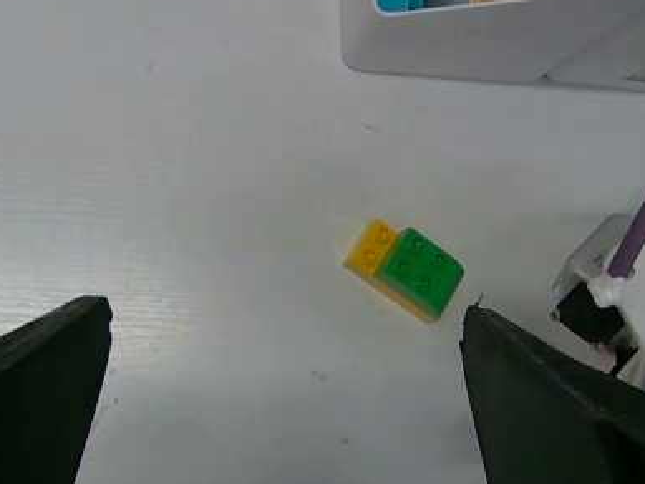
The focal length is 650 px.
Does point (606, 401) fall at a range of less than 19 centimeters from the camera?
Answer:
Yes.
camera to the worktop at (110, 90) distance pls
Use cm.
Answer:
Roughly 38.5 centimeters.
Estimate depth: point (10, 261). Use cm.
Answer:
Roughly 35.4 centimeters.
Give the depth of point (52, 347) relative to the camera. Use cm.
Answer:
Roughly 11.7 centimeters.
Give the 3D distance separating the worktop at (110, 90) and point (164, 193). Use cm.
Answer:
Roughly 7.0 centimeters.
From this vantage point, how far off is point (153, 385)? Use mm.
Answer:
Roughly 361 millimeters.
